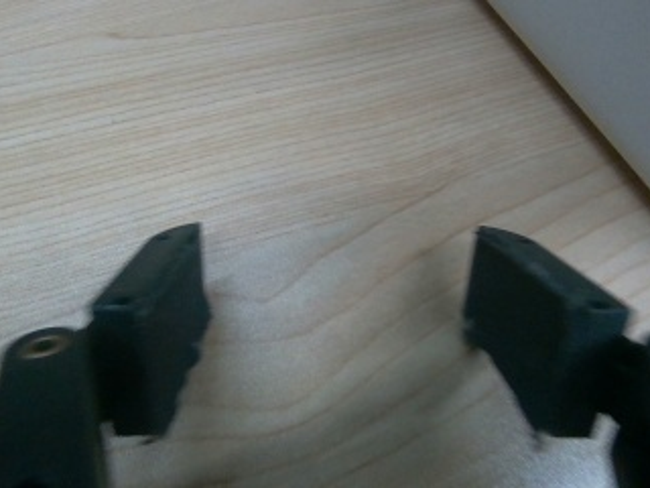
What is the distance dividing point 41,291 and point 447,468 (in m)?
0.102

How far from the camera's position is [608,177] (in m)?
0.134

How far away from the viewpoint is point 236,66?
0.144m

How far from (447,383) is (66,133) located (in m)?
0.126

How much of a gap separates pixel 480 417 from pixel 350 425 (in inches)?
1.14

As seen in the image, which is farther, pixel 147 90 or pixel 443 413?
pixel 147 90

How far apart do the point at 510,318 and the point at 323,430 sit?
45 mm

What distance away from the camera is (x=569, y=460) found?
0.096 metres

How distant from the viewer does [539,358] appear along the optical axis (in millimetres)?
75

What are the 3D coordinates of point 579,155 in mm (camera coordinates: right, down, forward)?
(76, -27, 137)

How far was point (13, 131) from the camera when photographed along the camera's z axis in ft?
0.411

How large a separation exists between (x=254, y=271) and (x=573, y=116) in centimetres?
11.3

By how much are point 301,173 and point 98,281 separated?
61 millimetres

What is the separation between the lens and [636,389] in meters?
0.065

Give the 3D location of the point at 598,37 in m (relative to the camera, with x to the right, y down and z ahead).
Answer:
(0.076, -0.058, 0.127)

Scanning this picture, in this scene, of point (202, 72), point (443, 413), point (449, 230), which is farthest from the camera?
point (202, 72)

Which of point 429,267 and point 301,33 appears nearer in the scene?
point 429,267

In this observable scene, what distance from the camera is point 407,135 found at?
136 millimetres

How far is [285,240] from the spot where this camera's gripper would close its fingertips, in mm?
15

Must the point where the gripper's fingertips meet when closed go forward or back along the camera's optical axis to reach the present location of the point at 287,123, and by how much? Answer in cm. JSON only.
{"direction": "forward", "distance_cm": 2.0}

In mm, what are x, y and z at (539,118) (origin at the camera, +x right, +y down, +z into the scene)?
(67, -39, 143)

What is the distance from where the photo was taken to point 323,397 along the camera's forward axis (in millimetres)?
98

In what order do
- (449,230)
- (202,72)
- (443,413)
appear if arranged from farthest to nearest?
(202,72)
(449,230)
(443,413)

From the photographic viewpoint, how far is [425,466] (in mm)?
93

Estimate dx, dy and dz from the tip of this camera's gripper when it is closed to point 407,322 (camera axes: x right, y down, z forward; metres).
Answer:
(0.018, 0.011, -0.006)

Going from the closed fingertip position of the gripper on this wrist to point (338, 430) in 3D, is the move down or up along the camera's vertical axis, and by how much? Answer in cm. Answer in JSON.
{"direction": "down", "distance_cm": 3.2}

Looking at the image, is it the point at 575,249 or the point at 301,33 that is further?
the point at 301,33
